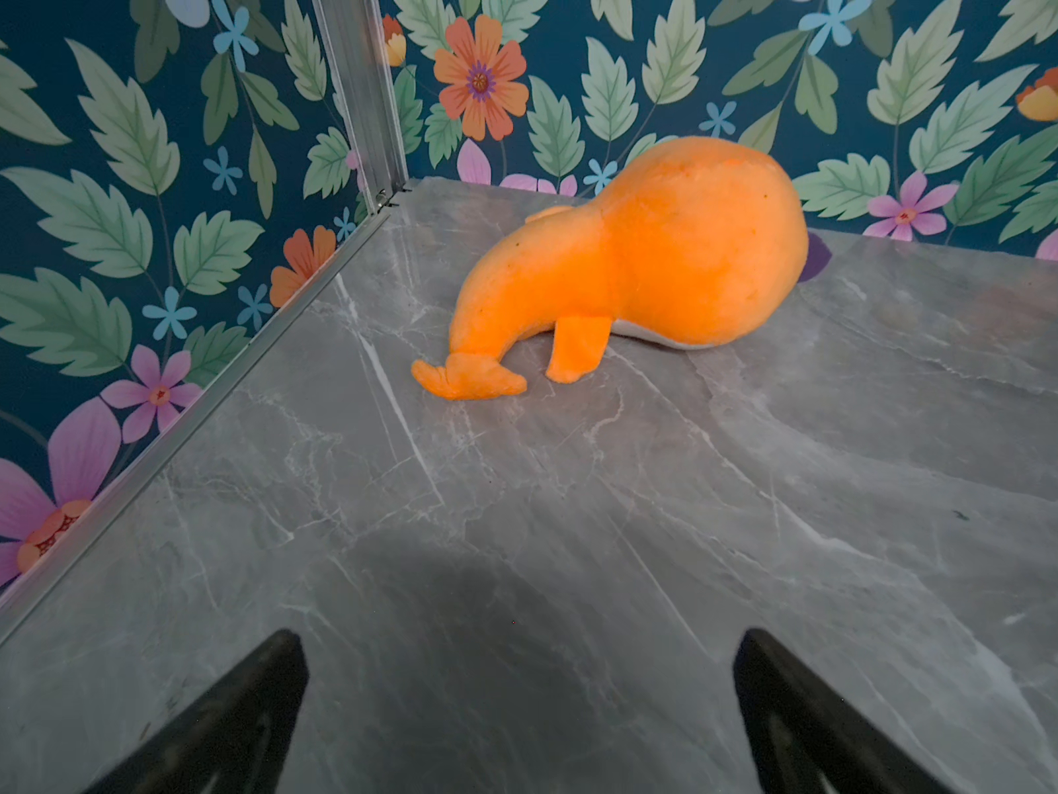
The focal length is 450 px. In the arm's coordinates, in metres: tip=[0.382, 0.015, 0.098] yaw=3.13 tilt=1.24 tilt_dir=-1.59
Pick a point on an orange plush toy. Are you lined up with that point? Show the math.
Orange plush toy: pixel (674, 263)
Going straight down, the gripper lands at: (527, 735)
Gap right in the picture ≈ 0.075 m
Gap up in the picture ≈ 0.172 m
Picture right, in the arm's axes = (cos(yaw), sin(yaw)) = (cos(3.13), sin(3.13)) = (-1.000, 0.012)
Picture up, in the arm's axes = (-sin(yaw), cos(yaw)) = (-0.012, -1.000)
Move = gap right * picture right + gap up * picture up = 0.075 * (-1.000, 0.012) + 0.172 * (-0.012, -1.000) = (-0.077, -0.171) m
Target = tip + move = (0.382, 0.015) + (-0.077, -0.171) = (0.305, -0.156) m
Distance to move = sqrt((-0.077)^2 + (-0.171)^2) = 0.188 m
Lined up (within 0.02 m)? 0.188 >= 0.02, so no
